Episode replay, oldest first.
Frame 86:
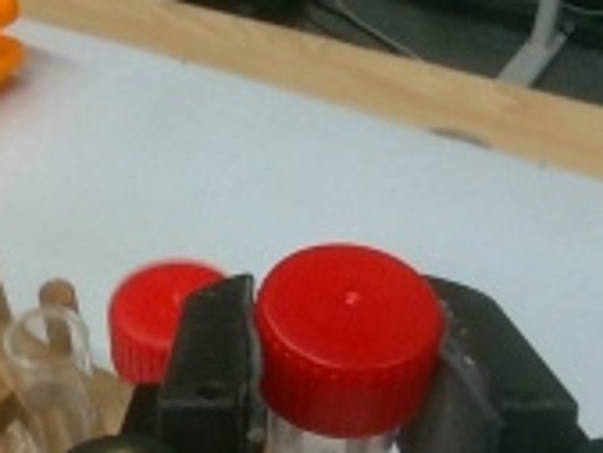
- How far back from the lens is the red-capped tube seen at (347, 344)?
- 81 millimeters
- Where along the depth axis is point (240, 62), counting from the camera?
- 481 millimeters
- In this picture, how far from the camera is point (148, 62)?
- 439 millimeters
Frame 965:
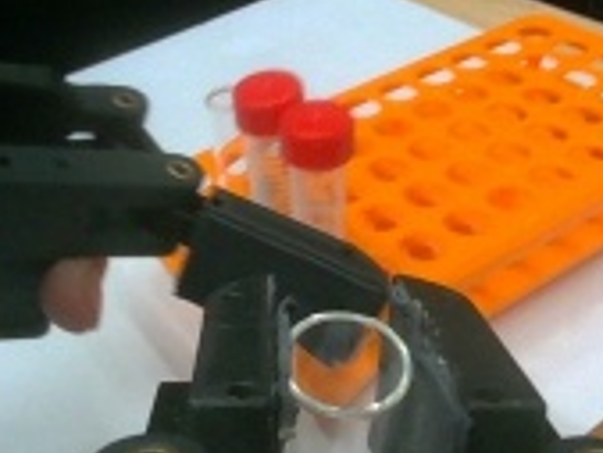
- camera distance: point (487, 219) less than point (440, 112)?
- yes
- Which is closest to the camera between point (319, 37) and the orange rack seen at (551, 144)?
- the orange rack seen at (551, 144)
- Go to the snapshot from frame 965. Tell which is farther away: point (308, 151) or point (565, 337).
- point (565, 337)
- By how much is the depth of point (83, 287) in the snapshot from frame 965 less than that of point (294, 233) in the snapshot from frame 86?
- 180 millimeters
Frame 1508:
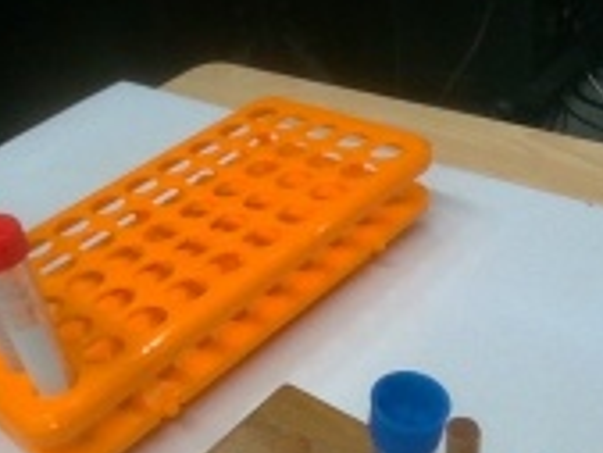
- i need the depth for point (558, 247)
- 391 millimeters
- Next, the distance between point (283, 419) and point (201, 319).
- 111 millimeters
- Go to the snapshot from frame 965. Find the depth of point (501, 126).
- 339 millimeters
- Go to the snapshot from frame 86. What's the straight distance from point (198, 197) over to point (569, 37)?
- 1628 millimeters
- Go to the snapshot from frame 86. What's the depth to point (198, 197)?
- 347 millimeters
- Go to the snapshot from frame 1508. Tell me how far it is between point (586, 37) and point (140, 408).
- 1820 millimeters
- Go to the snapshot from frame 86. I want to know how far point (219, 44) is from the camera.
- 497 millimeters
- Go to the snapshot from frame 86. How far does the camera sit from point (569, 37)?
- 1793 millimeters
